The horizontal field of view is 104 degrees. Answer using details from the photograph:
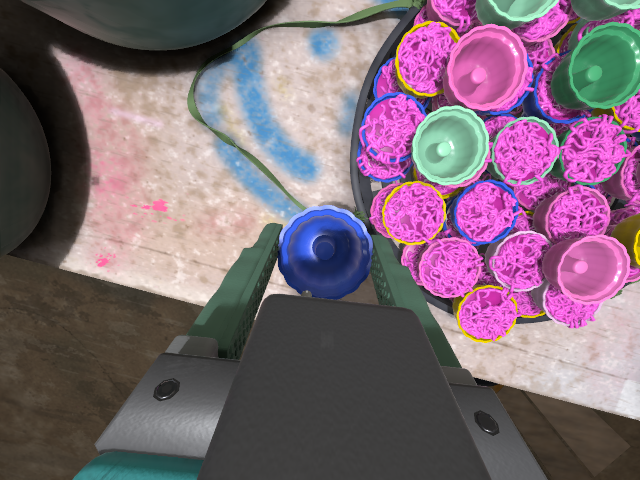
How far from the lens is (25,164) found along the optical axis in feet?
0.808

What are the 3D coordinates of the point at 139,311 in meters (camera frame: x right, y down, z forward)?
(-0.792, 0.314, 1.104)

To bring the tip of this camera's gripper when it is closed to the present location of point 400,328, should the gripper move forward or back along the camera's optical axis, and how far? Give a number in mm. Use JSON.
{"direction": "back", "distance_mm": 124}

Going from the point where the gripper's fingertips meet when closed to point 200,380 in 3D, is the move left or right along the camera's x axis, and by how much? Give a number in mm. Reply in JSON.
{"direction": "left", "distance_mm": 30}

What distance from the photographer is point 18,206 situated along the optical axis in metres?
0.249

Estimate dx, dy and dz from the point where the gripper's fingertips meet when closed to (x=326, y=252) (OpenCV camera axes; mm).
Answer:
(0, 8, -6)

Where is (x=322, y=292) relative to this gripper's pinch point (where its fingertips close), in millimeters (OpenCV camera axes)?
(-2, 33, -9)

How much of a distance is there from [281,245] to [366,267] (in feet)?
0.176

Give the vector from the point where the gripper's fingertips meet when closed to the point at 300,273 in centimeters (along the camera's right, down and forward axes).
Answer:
(-1.7, 2.2, 0.0)

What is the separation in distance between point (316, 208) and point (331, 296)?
0.055 meters

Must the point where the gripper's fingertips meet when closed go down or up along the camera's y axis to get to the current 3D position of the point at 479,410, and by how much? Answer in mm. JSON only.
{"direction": "down", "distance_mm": 37}

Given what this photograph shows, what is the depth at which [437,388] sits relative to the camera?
0.035m

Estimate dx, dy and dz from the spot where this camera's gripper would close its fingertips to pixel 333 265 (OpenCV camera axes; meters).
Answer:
(0.006, 0.018, 0.013)

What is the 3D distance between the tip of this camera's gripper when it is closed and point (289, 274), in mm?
33

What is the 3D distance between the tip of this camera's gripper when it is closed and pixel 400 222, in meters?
0.096

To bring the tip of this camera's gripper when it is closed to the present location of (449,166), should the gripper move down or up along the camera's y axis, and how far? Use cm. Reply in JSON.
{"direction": "up", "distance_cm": 6.5}

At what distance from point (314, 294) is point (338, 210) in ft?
0.178

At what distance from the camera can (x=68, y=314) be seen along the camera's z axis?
110.8cm

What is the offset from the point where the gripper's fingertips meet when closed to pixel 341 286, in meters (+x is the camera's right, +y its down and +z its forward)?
(0.010, 0.029, -0.009)

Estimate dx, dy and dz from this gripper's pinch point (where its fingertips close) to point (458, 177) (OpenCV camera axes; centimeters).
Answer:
(10.7, -5.0, 3.3)
